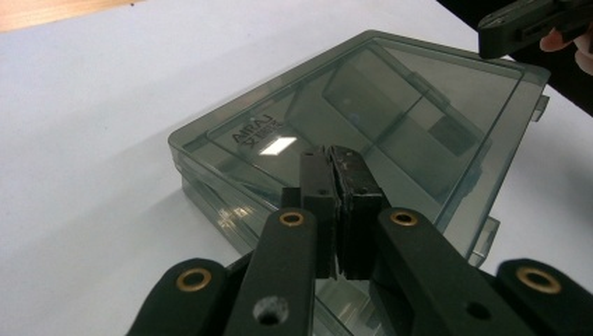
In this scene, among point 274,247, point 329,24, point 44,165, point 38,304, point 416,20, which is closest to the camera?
point 274,247

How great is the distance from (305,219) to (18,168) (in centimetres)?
17.6

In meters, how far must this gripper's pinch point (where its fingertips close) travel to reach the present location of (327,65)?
0.16

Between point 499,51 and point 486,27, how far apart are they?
0.02m

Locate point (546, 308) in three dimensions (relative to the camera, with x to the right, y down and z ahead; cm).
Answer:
(4.2, 2.4, 5.1)

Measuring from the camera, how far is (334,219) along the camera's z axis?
82 millimetres

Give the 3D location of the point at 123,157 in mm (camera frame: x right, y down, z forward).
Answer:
(-105, -6, 183)

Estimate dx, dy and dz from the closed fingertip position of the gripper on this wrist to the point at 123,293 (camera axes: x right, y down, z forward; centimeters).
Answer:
(-9.5, 6.0, 3.7)

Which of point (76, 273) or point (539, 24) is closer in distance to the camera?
point (76, 273)

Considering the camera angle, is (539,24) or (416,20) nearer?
(539,24)

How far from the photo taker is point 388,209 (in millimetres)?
77

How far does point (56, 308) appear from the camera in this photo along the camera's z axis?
13.8cm

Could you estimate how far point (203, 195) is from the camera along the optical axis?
172 mm

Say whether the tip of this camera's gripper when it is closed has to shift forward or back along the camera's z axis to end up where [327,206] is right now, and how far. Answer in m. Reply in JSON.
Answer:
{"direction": "back", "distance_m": 0.030}

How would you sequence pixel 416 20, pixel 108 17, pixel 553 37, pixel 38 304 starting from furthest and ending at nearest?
pixel 416 20, pixel 108 17, pixel 553 37, pixel 38 304

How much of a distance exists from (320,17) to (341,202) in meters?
0.30

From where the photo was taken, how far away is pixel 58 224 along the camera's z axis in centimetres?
15.5

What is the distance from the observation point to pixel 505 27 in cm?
18.7

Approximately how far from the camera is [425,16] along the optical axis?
15.92 inches

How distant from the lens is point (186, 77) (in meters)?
0.23

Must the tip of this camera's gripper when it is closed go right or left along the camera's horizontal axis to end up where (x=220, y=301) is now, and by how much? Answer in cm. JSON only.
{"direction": "left", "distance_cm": 2.4}

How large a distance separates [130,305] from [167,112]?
0.401ft

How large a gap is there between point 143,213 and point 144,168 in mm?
29

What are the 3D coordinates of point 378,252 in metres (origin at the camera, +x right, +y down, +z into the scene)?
(0.021, 0.022, 0.077)

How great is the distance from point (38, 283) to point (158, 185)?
71 mm

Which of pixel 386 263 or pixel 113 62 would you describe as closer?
pixel 386 263

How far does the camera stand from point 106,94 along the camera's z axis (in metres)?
0.20
